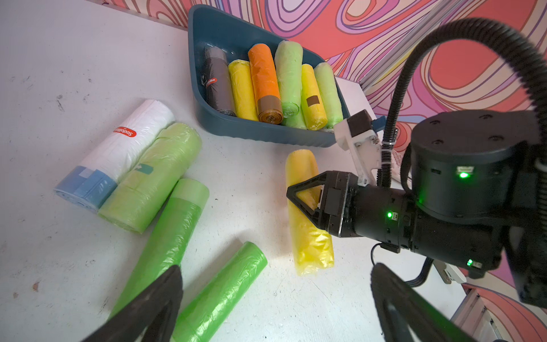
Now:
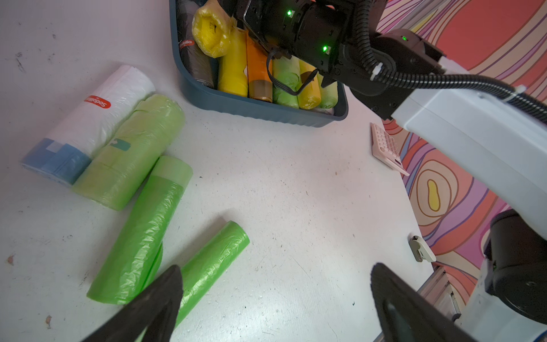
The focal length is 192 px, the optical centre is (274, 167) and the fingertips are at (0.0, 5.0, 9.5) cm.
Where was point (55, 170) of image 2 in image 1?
[85, 194]
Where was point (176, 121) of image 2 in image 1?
[194, 146]
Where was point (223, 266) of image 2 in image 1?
[242, 289]
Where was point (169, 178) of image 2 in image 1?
[188, 199]
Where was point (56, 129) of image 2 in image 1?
[88, 157]
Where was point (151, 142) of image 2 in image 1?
[171, 165]
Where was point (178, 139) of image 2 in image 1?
[195, 164]
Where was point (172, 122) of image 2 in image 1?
[190, 147]
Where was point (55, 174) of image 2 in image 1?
[85, 198]
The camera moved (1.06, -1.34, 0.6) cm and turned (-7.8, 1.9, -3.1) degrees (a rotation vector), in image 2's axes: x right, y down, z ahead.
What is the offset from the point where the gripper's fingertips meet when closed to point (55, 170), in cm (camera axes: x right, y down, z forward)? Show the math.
In image 1: (85, 194)
Lens distortion: small
Without the rotation = (85, 194) rotated by (7.8, -1.9, 3.1) degrees = (73, 157)
Parallax in x = 73 - 55 = 18 px
Pixels from centre = 73 - 274 = -201 px
Depth = (focal length * move right - pixels from centre * move ahead) / parallax = (192 * 1.06 - (-201) * 0.6) / 18 = (203.52 - (-120.6)) / 18 = 324.12 / 18 = 18.0 cm
Right of the camera ~ -20.7 cm
Down from the camera ~ 0.3 cm
Offset = (right, down, depth) - fingertips = (-20.7, 0.3, 18.0) - (0.0, 5.0, 9.5) = (-20.7, -4.7, 8.5) cm
Between the fingers? no
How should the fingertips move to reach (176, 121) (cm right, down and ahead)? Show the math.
In image 1: (194, 146)
Lens distortion: small
Without the rotation = (194, 146) rotated by (7.8, -1.9, 3.1) degrees = (186, 114)
Parallax in x = 186 - 176 = 10 px
Pixels from centre = 186 - 274 = -88 px
Depth = (focal length * move right - pixels from centre * move ahead) / parallax = (192 * 1.06 - (-88) * 0.6) / 10 = (203.52 - (-52.8)) / 10 = 256.32 / 10 = 25.6 cm
Right of the camera ~ -13.0 cm
Down from the camera ~ -5.8 cm
Offset = (right, down, depth) - fingertips = (-13.0, -5.8, 25.6) - (0.0, 5.0, 9.5) = (-13.0, -10.8, 16.1) cm
Between the fingers? no
